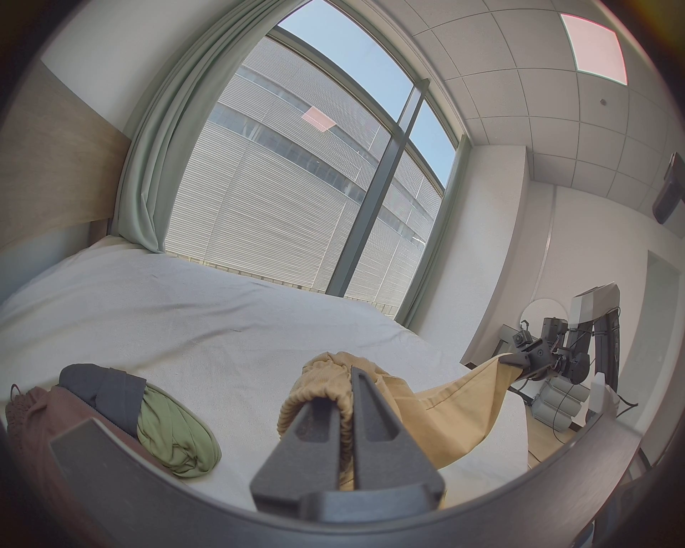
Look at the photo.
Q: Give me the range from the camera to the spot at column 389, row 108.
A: I'd say 141 cm.
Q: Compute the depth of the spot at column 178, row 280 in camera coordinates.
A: The camera is 57 cm from the spot at column 178, row 280.
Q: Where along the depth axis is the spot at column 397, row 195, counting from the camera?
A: I'd estimate 169 cm.
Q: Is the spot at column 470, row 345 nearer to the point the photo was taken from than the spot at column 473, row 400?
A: no
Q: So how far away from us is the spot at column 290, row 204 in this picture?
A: Roughly 120 cm from the viewpoint.
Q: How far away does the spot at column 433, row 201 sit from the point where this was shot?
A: Somewhere near 207 cm.
